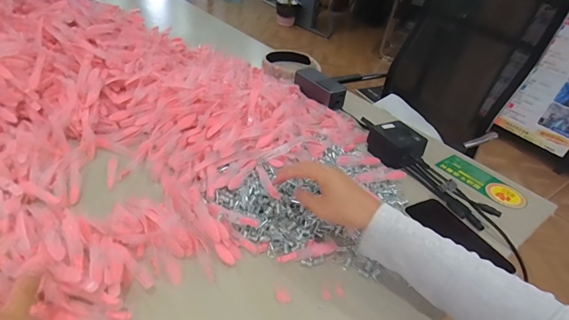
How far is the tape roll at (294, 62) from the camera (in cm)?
91.3
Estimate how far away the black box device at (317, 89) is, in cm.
78.1
